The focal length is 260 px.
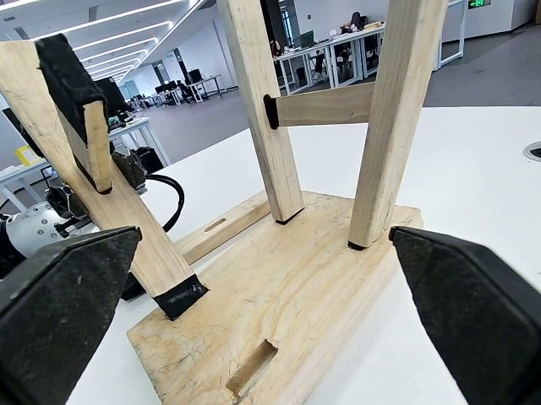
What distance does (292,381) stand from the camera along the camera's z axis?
0.133 metres

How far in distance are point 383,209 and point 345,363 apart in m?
0.103

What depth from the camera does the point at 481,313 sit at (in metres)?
0.060

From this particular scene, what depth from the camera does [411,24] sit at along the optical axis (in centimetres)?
12.0

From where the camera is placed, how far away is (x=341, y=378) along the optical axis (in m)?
0.152

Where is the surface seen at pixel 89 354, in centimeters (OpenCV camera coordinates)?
(-5.0, 3.8, 7.2)

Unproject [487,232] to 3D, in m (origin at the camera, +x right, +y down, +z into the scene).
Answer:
(0.182, 0.011, 0.212)

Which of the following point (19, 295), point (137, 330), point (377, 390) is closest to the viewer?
point (19, 295)

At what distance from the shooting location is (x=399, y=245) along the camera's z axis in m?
0.089

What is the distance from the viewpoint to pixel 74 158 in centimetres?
18.5

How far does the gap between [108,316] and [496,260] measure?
0.359 ft

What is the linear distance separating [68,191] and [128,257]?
6.17 inches

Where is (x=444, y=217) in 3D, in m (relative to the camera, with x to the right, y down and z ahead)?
(0.166, -0.002, 0.241)

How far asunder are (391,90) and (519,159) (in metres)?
0.245

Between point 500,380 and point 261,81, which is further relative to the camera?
point 261,81

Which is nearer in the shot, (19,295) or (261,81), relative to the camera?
(19,295)

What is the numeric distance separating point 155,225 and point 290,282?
0.119 metres

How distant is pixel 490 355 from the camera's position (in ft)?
0.189

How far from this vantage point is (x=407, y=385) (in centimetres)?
14.0

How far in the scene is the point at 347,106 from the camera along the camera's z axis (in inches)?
6.74

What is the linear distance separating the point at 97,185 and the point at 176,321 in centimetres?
11.7

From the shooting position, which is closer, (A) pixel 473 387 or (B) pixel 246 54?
(A) pixel 473 387

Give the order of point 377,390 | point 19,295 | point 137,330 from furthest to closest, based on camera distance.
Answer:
1. point 137,330
2. point 377,390
3. point 19,295
